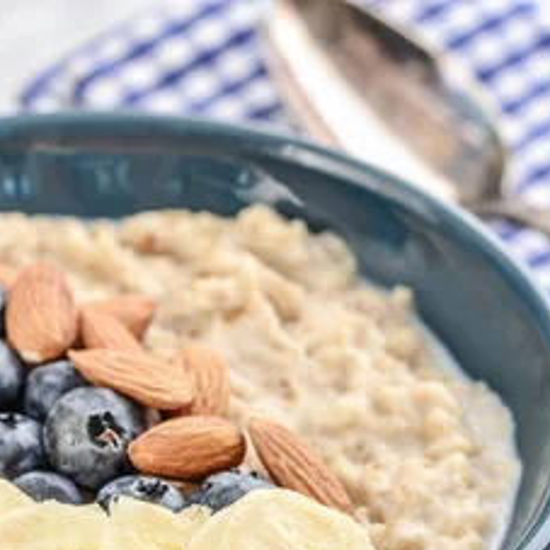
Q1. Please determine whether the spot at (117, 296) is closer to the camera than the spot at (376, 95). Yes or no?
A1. yes

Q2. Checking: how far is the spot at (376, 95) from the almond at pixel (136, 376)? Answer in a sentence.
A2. A straight line from the spot at (376, 95) to the almond at pixel (136, 376) would be 14.4 cm long.

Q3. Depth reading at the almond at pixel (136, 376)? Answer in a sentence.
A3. The almond at pixel (136, 376) is at a depth of 40.7 cm.

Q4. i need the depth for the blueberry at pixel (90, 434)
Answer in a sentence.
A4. The scene depth at the blueberry at pixel (90, 434) is 39.6 cm.

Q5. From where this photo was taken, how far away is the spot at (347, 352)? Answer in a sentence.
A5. The camera sees the spot at (347, 352) at a depth of 42.5 cm.

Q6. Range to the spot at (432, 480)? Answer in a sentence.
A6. In this image, the depth of the spot at (432, 480) is roughly 40.5 cm.

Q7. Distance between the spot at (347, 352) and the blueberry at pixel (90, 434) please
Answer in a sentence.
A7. The spot at (347, 352) and the blueberry at pixel (90, 434) sit about 5.7 cm from each other.

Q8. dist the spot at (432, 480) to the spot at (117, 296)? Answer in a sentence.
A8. The spot at (432, 480) and the spot at (117, 296) sit about 7.0 cm from each other.

